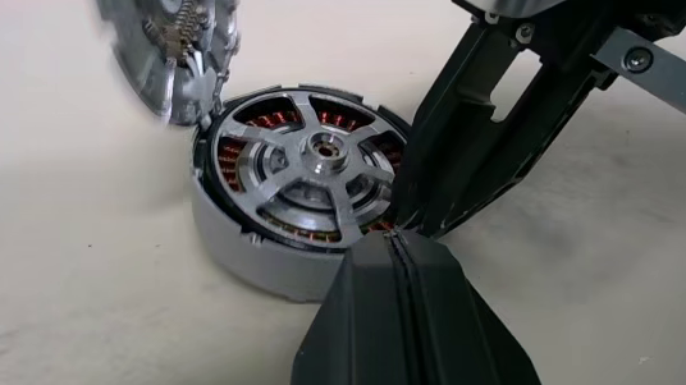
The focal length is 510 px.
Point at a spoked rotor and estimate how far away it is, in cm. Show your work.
Location: (310, 163)
Opposite edges: (193, 162), (385, 212)
Size in the image = √((385 − 193)² + (212 − 162)²) = 198 px
Actual size ≈ 6.7 cm
Depth = focal length × actual size / size in the image = 510 × 6.7 / 198 = 17.3 cm
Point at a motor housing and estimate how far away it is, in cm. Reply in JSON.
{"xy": [234, 246], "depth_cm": 15.9}
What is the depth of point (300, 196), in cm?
16.7
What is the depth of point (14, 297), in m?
0.166
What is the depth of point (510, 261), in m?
0.177
